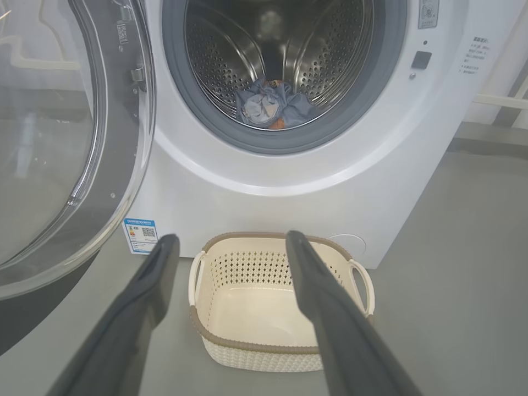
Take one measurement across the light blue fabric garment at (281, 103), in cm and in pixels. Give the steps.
True span ≈ 15.4 cm
Edges: (236, 103), (311, 103)
Span in the image = 311 - 236 = 75 px
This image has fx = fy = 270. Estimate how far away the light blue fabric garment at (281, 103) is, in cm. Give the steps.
Depth = focal length × true span / span in the image = 270 × 15.4 / 75 = 55.4 cm
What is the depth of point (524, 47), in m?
1.027
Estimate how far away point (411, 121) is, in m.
0.407
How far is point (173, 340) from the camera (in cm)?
49.0
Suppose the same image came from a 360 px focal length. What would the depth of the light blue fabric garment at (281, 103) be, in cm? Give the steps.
Depth = focal length × true span / span in the image = 360 × 15.4 / 75 = 73.9 cm
